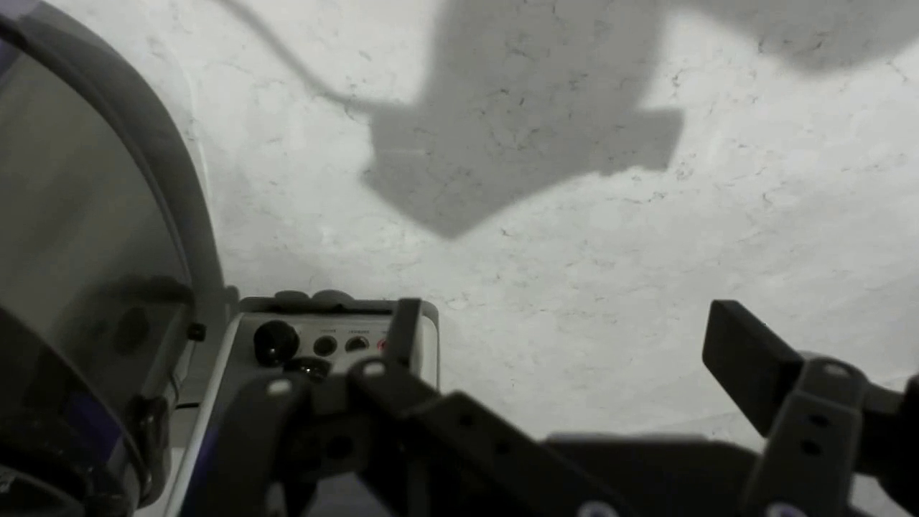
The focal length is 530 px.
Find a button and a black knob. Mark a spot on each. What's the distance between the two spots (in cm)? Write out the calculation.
Button: pixel (324, 347), depth ≈ 36.7 cm
Black knob: pixel (276, 338), depth ≈ 35.5 cm
Offset in the image plane ≈ 3.0 cm
Depth offset = 36.7 - 35.5 = 1.2 cm
Straight-line distance = √(offset in the image plane² + depth offset²) = √(3.0² + 1.2²) = 3.2 cm
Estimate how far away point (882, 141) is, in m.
0.291
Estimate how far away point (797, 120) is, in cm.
28.1
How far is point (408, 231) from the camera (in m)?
0.349
